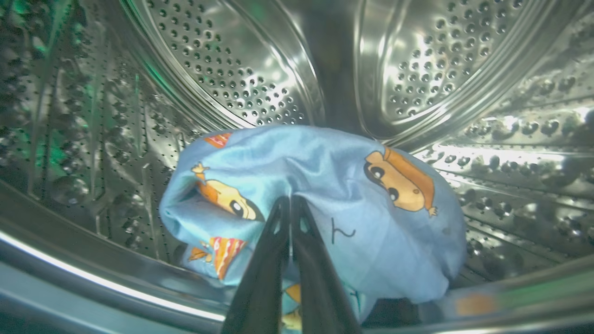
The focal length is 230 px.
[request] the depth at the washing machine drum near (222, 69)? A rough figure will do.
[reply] 0.32 m.
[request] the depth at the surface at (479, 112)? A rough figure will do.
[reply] 0.28 m.
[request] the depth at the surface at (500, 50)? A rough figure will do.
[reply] 0.26 m.
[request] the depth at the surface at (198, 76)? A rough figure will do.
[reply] 0.33 m.
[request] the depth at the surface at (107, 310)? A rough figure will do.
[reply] 0.10 m.
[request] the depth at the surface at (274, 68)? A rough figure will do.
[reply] 0.31 m.
